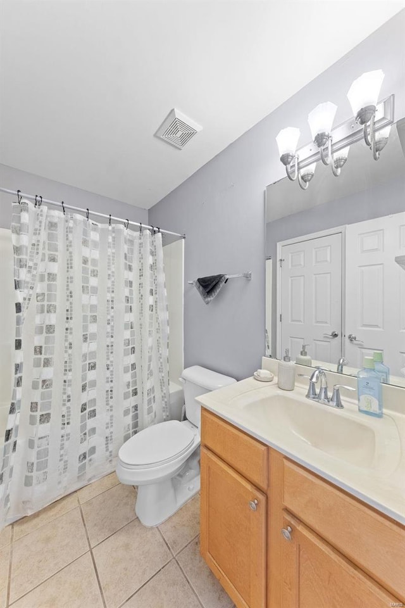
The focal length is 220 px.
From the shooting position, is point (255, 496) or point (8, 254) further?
point (8, 254)

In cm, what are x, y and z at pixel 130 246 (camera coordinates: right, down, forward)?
(-56, -45, 172)

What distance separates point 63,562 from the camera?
1067 millimetres

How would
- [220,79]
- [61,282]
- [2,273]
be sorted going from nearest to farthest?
[220,79] < [61,282] < [2,273]

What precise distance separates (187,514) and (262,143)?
227cm

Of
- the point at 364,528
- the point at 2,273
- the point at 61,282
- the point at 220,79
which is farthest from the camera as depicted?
the point at 2,273

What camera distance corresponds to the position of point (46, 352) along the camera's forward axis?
1.35 meters

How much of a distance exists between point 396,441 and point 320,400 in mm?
272

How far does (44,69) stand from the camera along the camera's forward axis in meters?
1.07

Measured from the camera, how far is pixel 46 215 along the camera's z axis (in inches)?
53.8

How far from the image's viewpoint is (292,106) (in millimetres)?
1196

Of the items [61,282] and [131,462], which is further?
[61,282]

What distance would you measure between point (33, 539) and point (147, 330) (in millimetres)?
1277

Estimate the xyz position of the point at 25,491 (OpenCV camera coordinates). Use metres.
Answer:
(-1.04, 1.11, 1.31)

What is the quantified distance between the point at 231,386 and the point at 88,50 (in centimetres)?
169

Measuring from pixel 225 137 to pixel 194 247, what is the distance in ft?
2.57

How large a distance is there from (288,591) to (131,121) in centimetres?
219

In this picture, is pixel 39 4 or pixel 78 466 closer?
pixel 39 4

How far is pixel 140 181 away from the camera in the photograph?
1969 millimetres

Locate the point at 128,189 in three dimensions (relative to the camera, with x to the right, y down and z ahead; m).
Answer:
(-0.70, -1.08, 2.09)

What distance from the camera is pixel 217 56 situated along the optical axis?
3.33ft

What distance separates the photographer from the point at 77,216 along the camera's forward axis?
146 cm

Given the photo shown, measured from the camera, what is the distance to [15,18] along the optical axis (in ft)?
2.89
